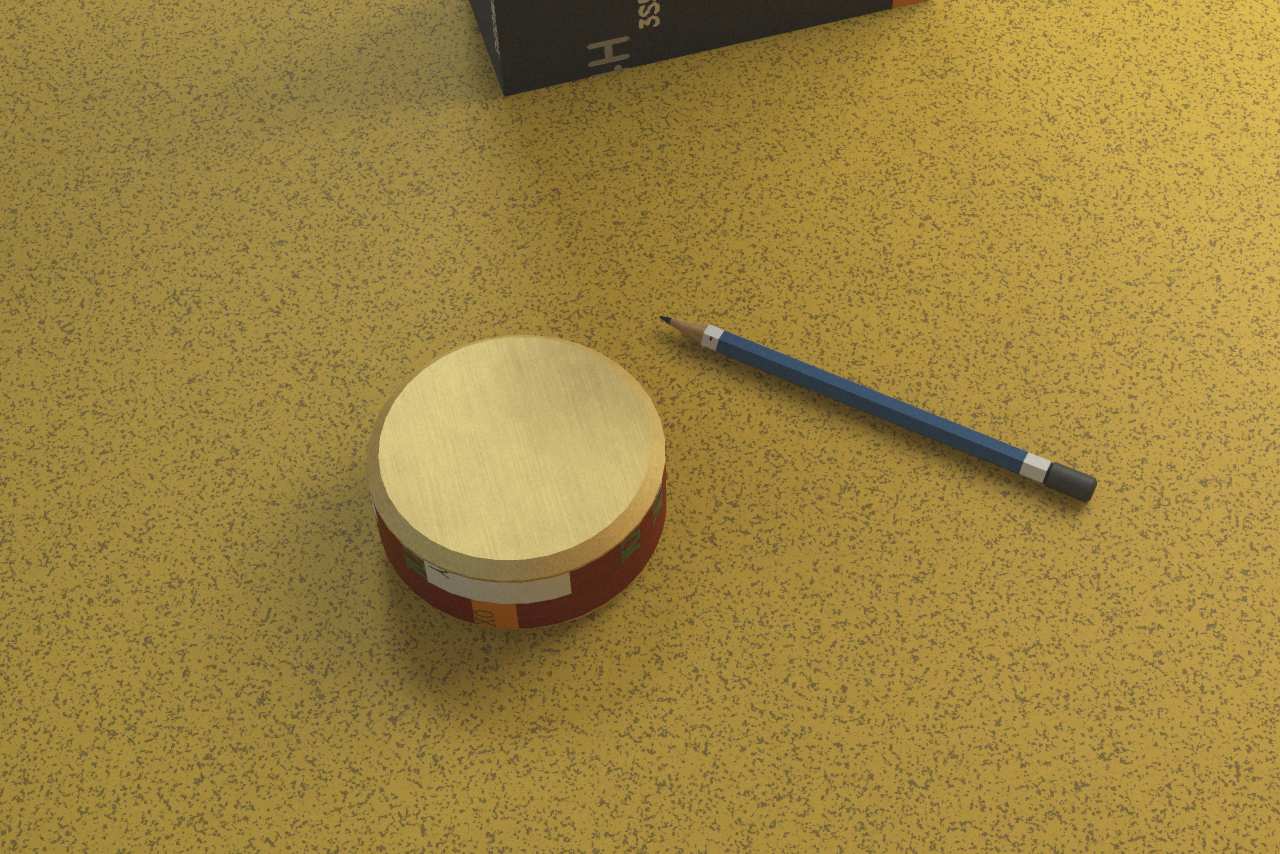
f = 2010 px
### Let me know the depth of the pencil at (891, 409).
(1) 607 mm
(2) 337 mm
(3) 1092 mm
1

### Tell me the distance from the viewpoint to the can at (518, 481).
(1) 290 mm
(2) 561 mm
2

### depth check: the surface at (447, 478) vs the surface at (1228, 179), which is farther
(1) the surface at (447, 478)
(2) the surface at (1228, 179)
2

### How far back from the lens is the surface at (1266, 696)?
(1) 556 mm
(2) 1050 mm
(3) 3749 mm
(4) 1984 mm
1

### Which is further off, the surface at (581, 607) or the surface at (633, 5)?
(1) the surface at (633, 5)
(2) the surface at (581, 607)
1

